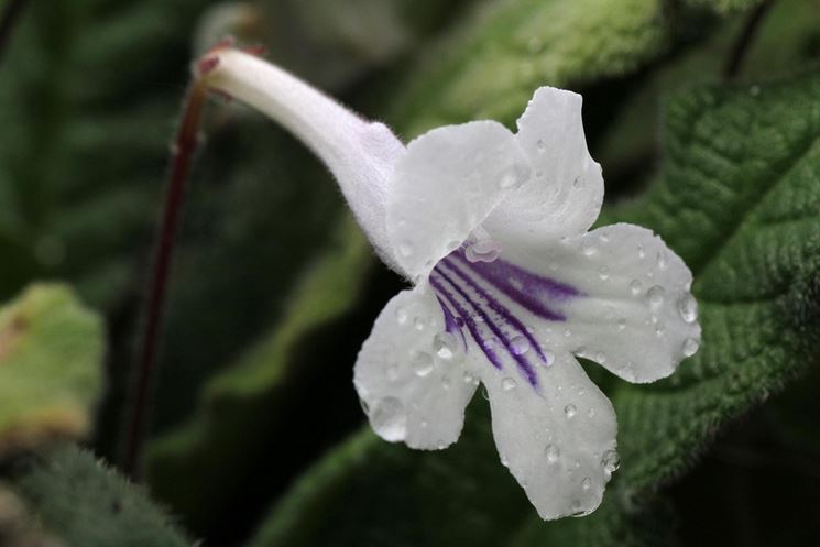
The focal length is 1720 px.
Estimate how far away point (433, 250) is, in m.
0.098
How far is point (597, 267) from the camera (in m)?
0.105
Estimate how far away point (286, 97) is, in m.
0.112
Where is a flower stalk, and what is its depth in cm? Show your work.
Location: (161, 272)
Edge pixels: (128, 470), (200, 70)
Size in the image = √((200 - 128)² + (470 - 70)²) = 406 px
Real size ≈ 3.1 cm
Depth = focal length · real size / size in the image = 1720 · 3.1 / 406 = 13.1 cm
